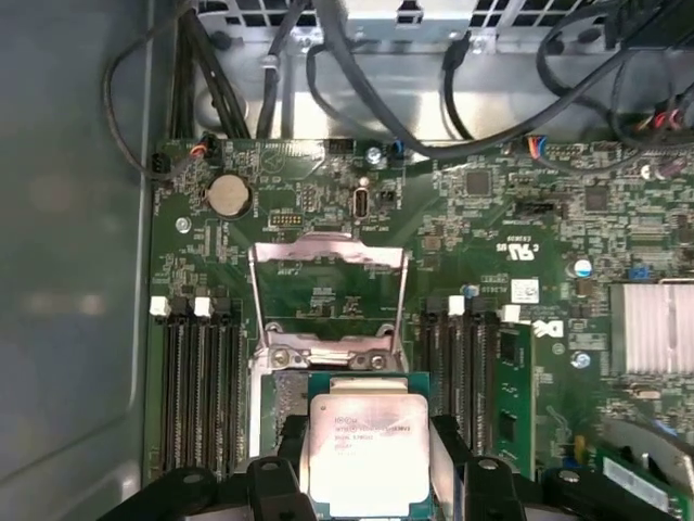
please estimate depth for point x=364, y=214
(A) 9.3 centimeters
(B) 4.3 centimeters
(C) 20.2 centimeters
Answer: (C)
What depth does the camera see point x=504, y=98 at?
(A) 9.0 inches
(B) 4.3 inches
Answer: (A)
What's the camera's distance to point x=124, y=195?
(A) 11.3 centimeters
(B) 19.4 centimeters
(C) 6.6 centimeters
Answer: (B)
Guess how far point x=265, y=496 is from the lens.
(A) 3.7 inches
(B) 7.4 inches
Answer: (A)
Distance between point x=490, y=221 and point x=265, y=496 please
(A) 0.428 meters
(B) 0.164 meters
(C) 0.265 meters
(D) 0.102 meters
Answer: (B)
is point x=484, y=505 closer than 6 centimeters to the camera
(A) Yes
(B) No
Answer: (B)
